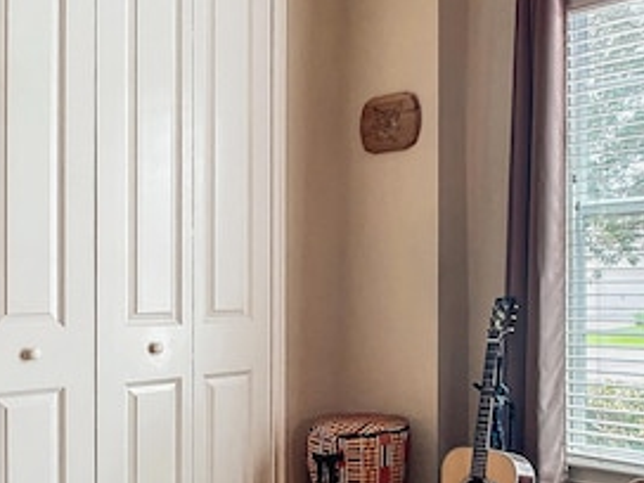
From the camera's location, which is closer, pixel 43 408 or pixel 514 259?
pixel 43 408

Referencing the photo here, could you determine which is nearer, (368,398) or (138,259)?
(138,259)

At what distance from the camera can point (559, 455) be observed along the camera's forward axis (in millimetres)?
2911

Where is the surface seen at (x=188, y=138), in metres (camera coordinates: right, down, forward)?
(-0.44, -0.33, 2.94)

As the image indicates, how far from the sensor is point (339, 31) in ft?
11.5

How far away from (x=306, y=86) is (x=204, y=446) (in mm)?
1363

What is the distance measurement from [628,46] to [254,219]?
1368 millimetres

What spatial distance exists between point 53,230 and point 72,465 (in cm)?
68

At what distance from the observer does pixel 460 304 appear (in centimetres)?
327

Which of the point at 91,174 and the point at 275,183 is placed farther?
the point at 275,183

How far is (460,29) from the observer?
10.9 feet

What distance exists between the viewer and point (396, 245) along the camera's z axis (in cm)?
331

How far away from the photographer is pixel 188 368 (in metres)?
2.92

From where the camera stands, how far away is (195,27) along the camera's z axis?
297 centimetres

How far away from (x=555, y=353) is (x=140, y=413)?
134cm

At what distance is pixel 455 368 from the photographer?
3.22 m

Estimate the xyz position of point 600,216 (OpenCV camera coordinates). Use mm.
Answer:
(927, -80, 3013)

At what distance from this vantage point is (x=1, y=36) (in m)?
2.45

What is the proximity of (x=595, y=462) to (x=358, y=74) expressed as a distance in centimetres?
165

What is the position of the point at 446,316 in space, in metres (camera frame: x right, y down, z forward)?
(0.44, 0.27, 3.21)

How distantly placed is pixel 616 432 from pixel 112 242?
1.74 meters
